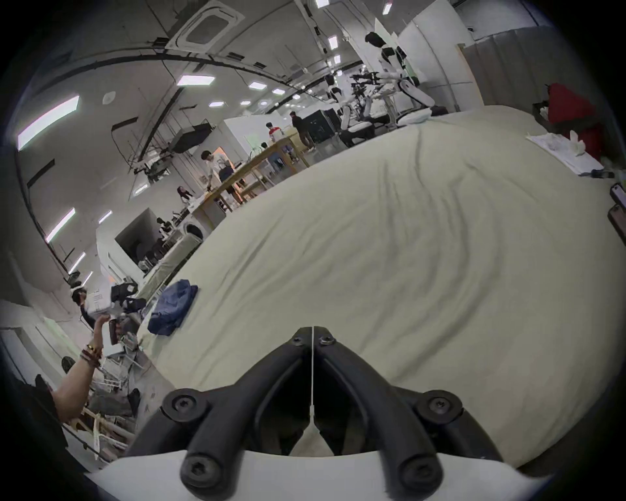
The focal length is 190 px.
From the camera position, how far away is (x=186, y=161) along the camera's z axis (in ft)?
20.184

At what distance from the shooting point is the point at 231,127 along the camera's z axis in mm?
5605

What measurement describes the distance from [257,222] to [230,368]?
0.539m

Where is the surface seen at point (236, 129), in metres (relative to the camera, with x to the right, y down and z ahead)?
(-2.968, -4.677, 5.784)

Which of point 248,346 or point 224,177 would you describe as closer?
point 248,346

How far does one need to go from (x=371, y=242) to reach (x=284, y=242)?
8.25 inches

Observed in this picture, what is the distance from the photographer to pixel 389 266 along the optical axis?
0.206 m

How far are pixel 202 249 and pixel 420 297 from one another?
1.160 m

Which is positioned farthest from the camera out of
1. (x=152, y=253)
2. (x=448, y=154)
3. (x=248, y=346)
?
(x=152, y=253)

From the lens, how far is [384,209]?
0.294 meters

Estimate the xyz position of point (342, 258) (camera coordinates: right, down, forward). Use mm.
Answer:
(41, 11, 262)

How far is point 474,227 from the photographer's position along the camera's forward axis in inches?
6.59

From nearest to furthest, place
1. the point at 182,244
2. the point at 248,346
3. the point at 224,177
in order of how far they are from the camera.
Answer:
1. the point at 248,346
2. the point at 182,244
3. the point at 224,177

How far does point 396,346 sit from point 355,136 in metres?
3.777

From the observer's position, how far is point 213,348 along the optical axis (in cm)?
25.5

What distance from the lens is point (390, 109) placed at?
3.156 meters

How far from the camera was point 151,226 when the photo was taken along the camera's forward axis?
511.4 centimetres

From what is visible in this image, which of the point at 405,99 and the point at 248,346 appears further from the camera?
the point at 405,99

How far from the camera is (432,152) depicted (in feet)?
1.183

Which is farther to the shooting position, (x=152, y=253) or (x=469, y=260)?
(x=152, y=253)

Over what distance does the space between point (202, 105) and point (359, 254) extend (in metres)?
9.541

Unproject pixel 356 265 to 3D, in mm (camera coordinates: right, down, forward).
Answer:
(56, 20, 237)

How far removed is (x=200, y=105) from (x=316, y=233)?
945.8 centimetres
